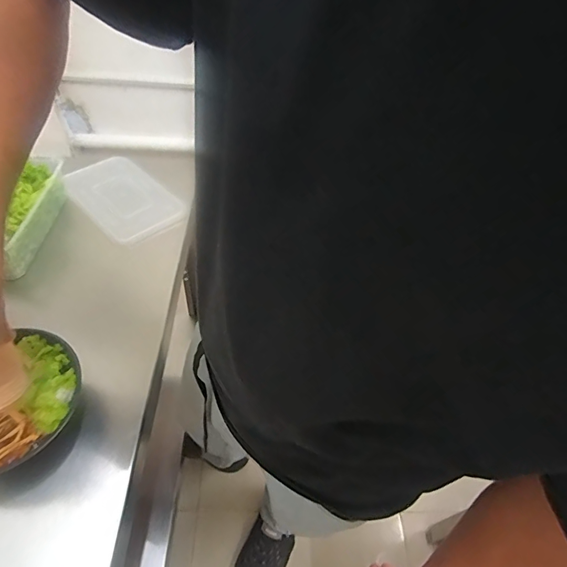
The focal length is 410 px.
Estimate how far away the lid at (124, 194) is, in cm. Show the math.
Edges: (63, 177), (185, 212)
Physical size ≈ 25.0 cm
Size in the image = √((185 − 63)² + (212 − 177)²) = 127 px
Depth = focal length × physical size ÷ size in the image = 410 × 25.0 ÷ 127 = 80.7 cm
